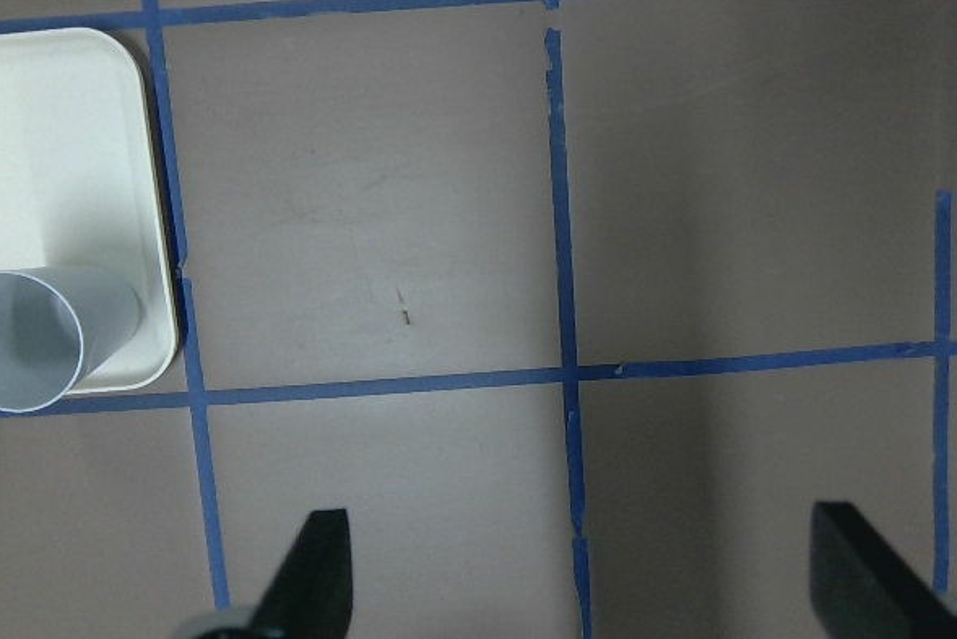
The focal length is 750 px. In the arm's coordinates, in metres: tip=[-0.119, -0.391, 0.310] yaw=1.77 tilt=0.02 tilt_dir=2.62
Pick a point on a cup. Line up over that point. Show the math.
Cup: at (60, 342)
Going straight down, the gripper lands at: (534, 293)
Offset right in the image ≈ -0.293 m
Offset up in the image ≈ -0.019 m
Image right, in the arm's axes = (cos(yaw), sin(yaw)) = (cos(1.77), sin(1.77)) = (-0.198, 0.980)
Image up, in the arm's axes = (-sin(yaw), cos(yaw)) = (-0.980, -0.198)
Move = offset right × image right + offset up × image up = -0.293 × (-0.198, 0.980) + (-0.019) × (-0.980, -0.198) = (0.077, -0.283) m
New position = tip + move = (-0.119, -0.391) + (0.077, -0.283) = (-0.042, -0.674) m
Length of the move = √(0.077² + (-0.283)²) = 0.293 m
Lined up already (within 0.02 m)? 0.293 ≥ 0.02, so no
